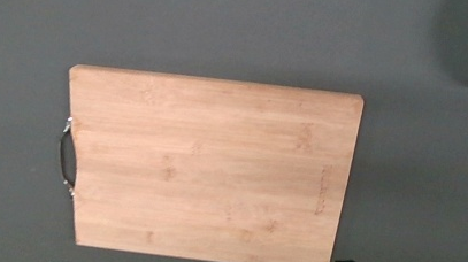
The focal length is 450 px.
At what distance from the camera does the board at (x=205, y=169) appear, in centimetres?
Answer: 53.2 centimetres
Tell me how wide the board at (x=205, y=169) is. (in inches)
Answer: 12.9 inches
